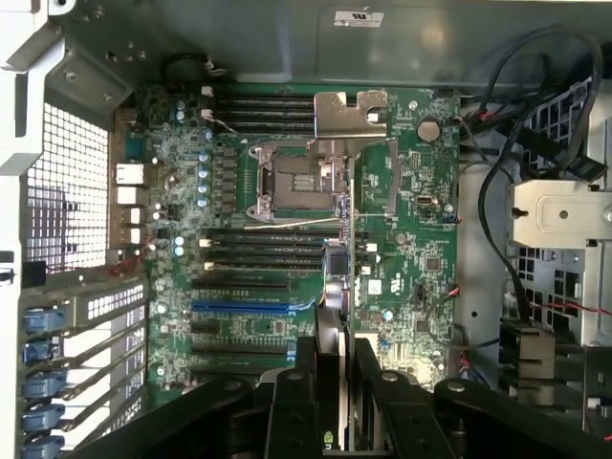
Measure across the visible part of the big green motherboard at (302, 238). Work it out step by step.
Actual size ≈ 28.0 cm
Edges: (150, 245), (455, 232)
Apparent size = sqrt((455 - 150)^2 + (245 - 232)^2) = 305 px
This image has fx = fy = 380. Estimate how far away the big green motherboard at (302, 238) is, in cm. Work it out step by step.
Depth = focal length * actual size / apparent size = 380 * 28.0 / 305 = 34.9 cm
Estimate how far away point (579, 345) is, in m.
0.266
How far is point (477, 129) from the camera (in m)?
0.346
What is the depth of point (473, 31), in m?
0.244
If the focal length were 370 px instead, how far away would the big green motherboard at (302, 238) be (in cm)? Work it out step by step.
Depth = focal length * actual size / apparent size = 370 * 28.0 / 305 = 34.0 cm
